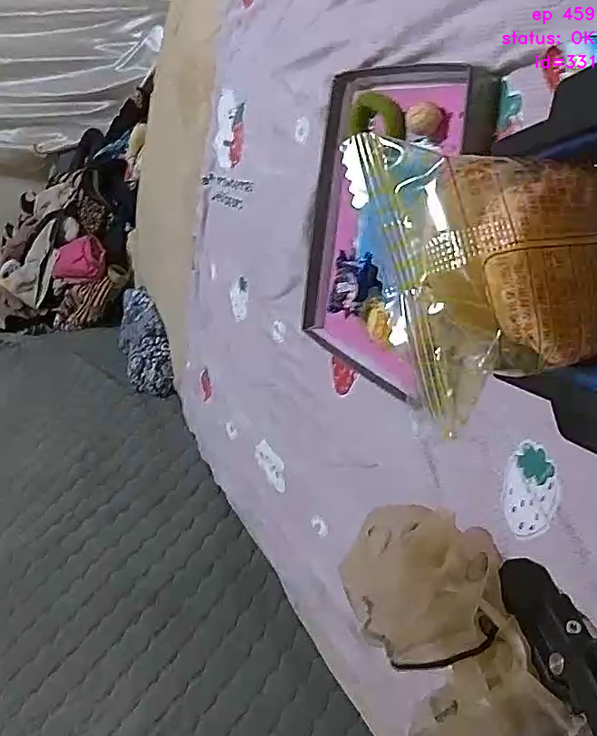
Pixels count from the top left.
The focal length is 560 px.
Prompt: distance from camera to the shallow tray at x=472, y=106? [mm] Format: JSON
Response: {"value_mm": 394}

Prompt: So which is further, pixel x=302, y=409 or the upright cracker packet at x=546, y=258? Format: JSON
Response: {"value": "pixel x=302, y=409"}

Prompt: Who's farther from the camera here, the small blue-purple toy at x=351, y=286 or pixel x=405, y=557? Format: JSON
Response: {"value": "small blue-purple toy at x=351, y=286"}

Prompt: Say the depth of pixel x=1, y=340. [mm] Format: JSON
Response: {"value_mm": 1850}

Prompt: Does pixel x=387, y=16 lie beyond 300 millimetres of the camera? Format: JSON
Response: {"value": true}

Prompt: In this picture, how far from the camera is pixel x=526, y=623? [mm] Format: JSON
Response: {"value_mm": 148}

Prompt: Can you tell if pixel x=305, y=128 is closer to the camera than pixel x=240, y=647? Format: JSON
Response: {"value": true}

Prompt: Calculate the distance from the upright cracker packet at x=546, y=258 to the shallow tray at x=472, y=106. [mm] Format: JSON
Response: {"value_mm": 370}

